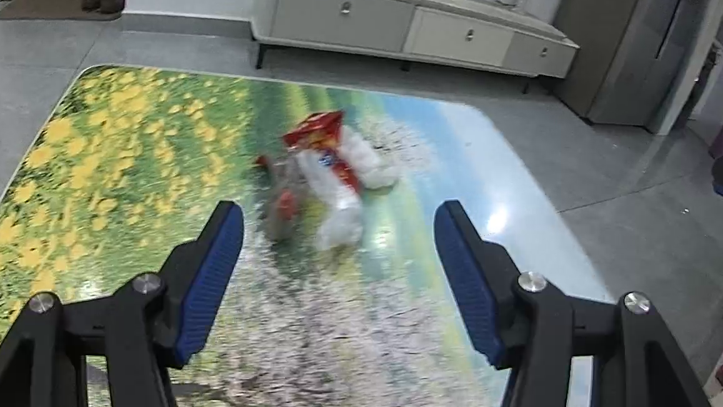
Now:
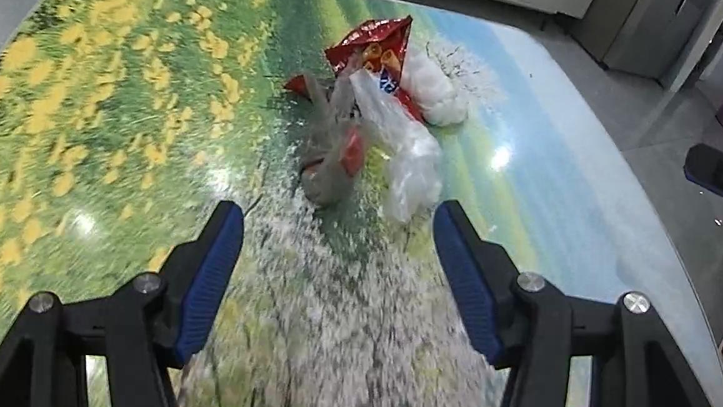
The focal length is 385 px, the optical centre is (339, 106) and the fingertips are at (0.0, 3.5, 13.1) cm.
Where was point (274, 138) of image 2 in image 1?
[246, 198]
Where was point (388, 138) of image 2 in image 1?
[324, 197]
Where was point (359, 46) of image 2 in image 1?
[307, 132]
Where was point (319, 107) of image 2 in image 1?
[278, 177]
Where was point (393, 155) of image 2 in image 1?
[326, 209]
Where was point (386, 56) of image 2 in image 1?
[327, 139]
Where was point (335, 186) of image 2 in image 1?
[283, 229]
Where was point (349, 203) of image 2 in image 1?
[295, 241]
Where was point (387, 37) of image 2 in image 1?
[327, 125]
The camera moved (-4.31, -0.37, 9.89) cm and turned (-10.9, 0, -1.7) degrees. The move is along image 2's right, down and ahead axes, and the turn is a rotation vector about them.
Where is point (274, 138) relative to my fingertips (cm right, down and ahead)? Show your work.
In image 1: (246, 198)
Lens distortion: too large to triangulate
Depth ≈ 23.2 cm
Right of the camera = (x − centre x) × depth ÷ focal length = (274 − 339) × 23.2 ÷ 385 = -3.9 cm
Down from the camera = (y − centre y) × depth ÷ focal length = (138 − 106) × 23.2 ÷ 385 = 1.9 cm
From the fingertips = (right, down, depth) − fingertips = (-3.9, 1.9, 23.2) − (0.0, 3.5, 13.1) = (-3.9, -1.6, 10.1) cm
Would the fingertips close on that exact spot? no
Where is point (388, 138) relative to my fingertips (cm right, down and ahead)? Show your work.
In image 1: (324, 197)
Lens distortion: small
Without the rotation = (324, 197) rotated by (10.9, 0, 1.7) degrees = (323, 122)
Shift in x = 323 − 388 = -65 px
Pixels from centre = 323 − 339 = -16 px
Depth = (focal length × move right − pixels from centre × move ahead) ÷ shift = (385 × (-4.31) − (-16) × 9.89) ÷ (-65) = (-1659.35 − (-158.24)) ÷ (-65) = -1501.11 ÷ (-65) = 23.1 cm
Right of the camera = (x − centre x) × depth ÷ focal length = (388 − 339) × 23.1 ÷ 385 = 2.9 cm
Down from the camera = (y − centre y) × depth ÷ focal length = (138 − 106) × 23.1 ÷ 385 = 1.9 cm
From the fingertips = (right, down, depth) − fingertips = (2.9, 1.9, 23.1) − (0.0, 3.5, 13.1) = (2.9, -1.6, 10.0) cm
Would the fingertips close on that exact spot? no
